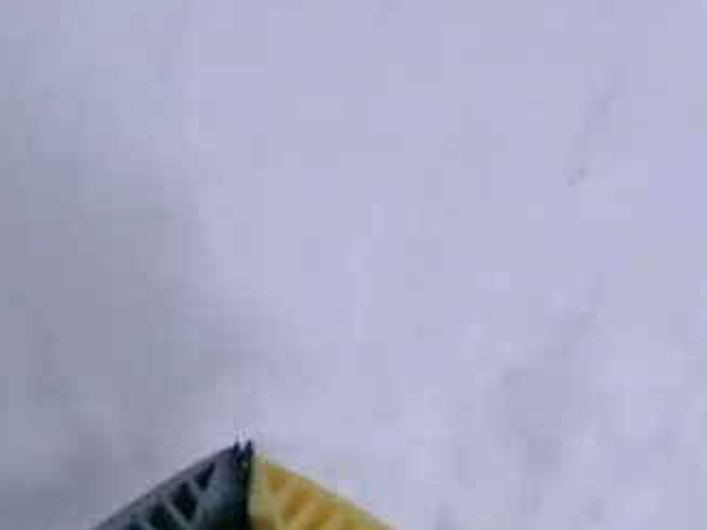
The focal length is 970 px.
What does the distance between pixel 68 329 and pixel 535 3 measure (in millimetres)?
84

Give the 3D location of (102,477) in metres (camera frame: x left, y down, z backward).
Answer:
(0.036, 0.031, -0.139)

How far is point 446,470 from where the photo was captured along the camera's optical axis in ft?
0.472

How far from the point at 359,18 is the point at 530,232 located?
4.0cm

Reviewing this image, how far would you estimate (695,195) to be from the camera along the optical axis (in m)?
0.150

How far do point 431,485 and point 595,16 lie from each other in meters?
0.074

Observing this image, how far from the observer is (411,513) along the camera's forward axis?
0.470 ft

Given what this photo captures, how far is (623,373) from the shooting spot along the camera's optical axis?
0.484 ft

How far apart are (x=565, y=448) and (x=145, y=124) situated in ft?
0.256

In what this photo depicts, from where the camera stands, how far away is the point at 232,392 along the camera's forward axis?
0.141m

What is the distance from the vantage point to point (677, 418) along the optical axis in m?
0.148

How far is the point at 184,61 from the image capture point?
0.467 ft

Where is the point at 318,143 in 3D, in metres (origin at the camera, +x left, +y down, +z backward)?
(0.005, -0.018, -0.144)

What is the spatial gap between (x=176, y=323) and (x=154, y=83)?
0.035 meters

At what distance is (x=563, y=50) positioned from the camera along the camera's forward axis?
0.149 meters

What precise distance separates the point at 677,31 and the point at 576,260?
1.48 inches

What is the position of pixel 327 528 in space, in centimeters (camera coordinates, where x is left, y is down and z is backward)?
(0.3, 3.1, -11.5)

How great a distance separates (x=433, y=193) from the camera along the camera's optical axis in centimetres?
14.6
